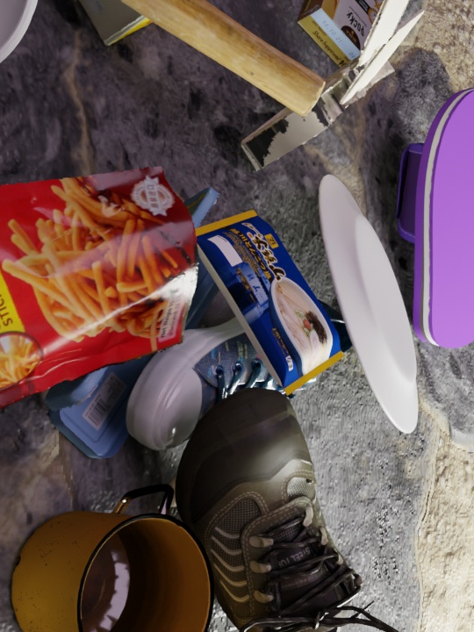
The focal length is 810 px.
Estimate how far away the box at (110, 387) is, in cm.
59.5
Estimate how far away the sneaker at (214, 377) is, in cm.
62.3
